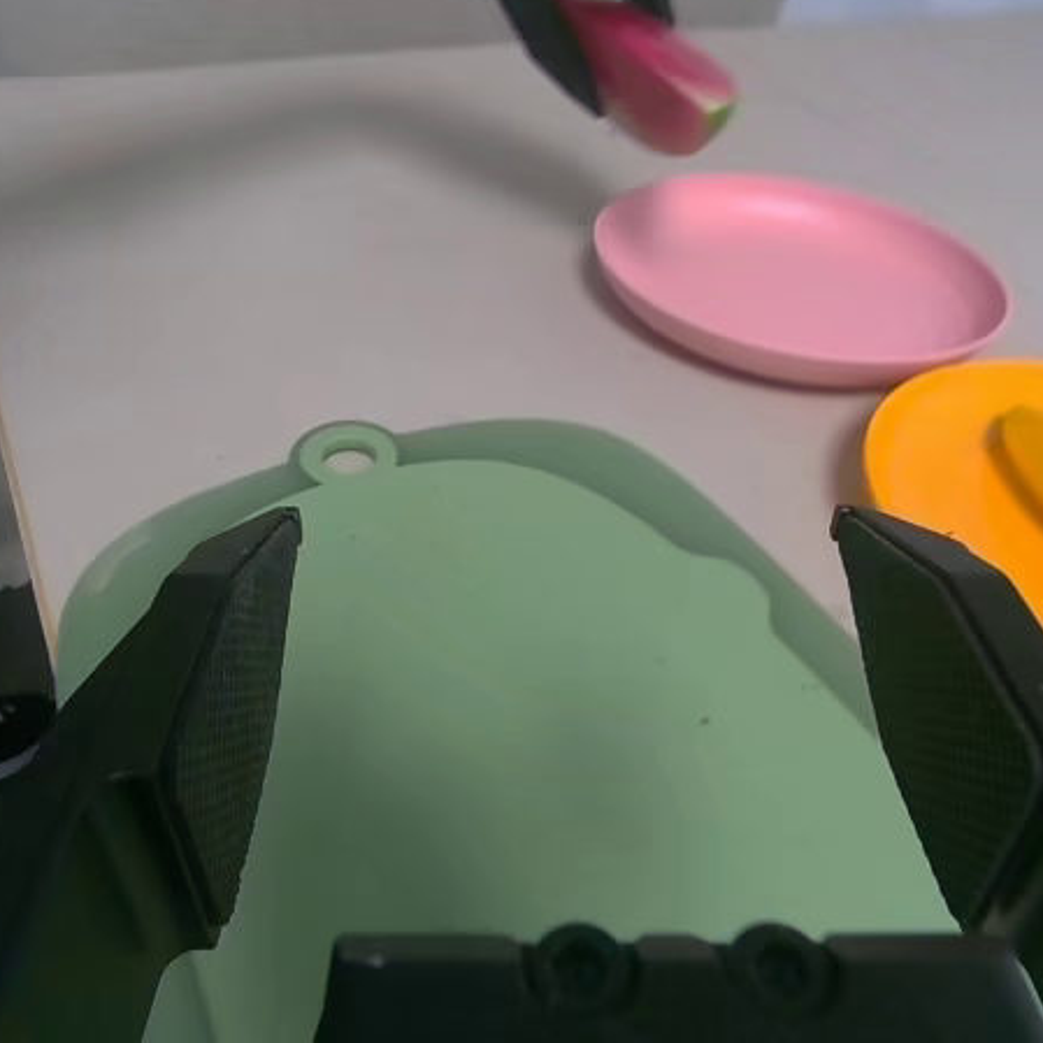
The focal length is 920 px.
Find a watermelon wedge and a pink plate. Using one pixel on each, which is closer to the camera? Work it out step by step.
Watermelon wedge: at (667, 91), depth ≈ 38.4 cm
Pink plate: at (795, 282), depth ≈ 43.5 cm
Compare the depths: 38.4 < 43.5
Closer: watermelon wedge
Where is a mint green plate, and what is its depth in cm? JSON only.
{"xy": [558, 716], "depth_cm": 24.1}
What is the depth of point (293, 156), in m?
0.512
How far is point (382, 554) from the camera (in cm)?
28.0
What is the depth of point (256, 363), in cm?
35.8
